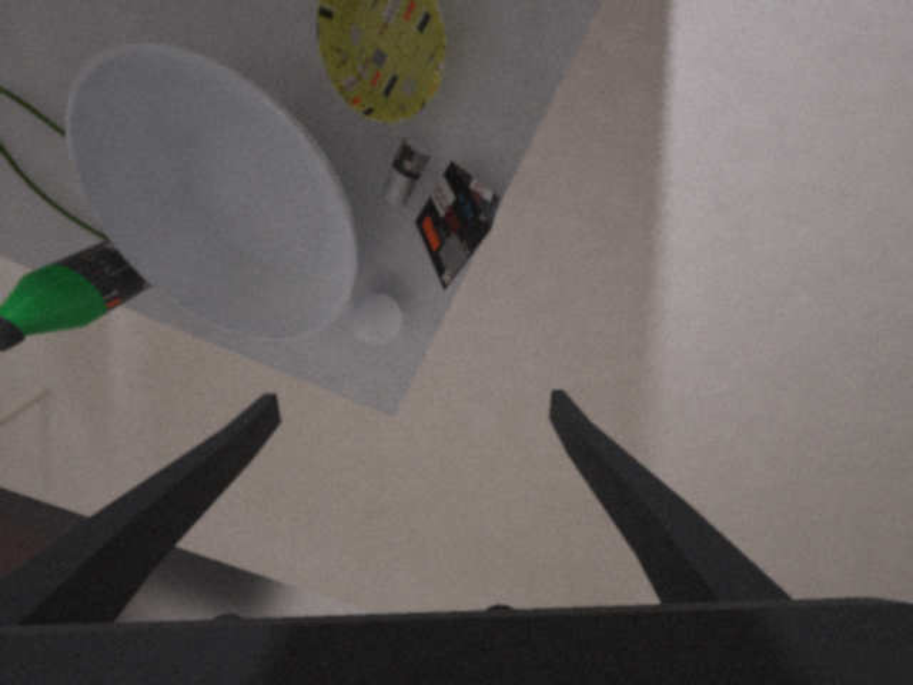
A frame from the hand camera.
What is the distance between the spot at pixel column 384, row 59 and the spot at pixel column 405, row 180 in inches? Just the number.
3

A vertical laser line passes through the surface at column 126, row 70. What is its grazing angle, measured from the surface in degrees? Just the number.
24

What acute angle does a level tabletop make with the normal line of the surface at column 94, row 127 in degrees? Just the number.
24

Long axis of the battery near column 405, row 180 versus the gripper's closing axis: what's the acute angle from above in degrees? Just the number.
61

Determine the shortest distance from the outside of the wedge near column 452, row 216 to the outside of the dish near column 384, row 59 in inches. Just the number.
2

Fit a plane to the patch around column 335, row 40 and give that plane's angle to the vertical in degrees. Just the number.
22

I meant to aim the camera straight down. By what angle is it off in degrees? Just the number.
39

